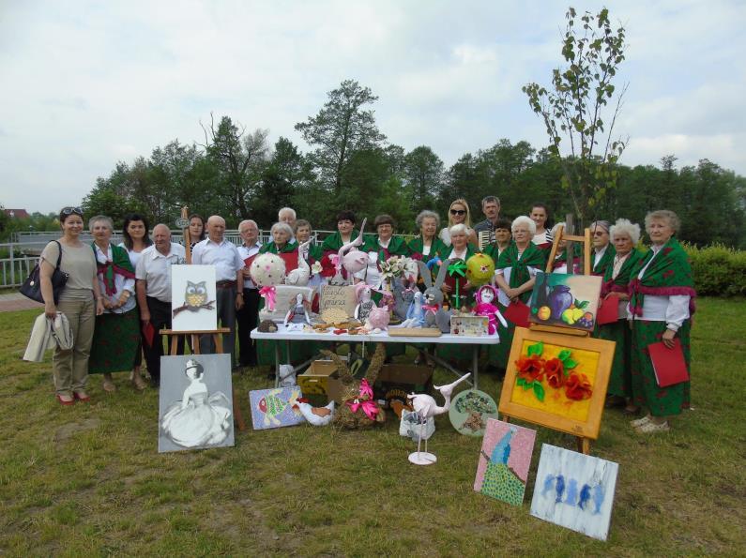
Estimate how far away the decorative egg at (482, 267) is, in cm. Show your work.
Endpoints: (479, 252), (479, 287)
True size ≈ 29.2 cm
Apparent size = 287 - 252 = 35 px
Focal length ≈ 490 px
Depth = focal length · true size / apparent size = 490 · 29.2 / 35 = 408.8 cm
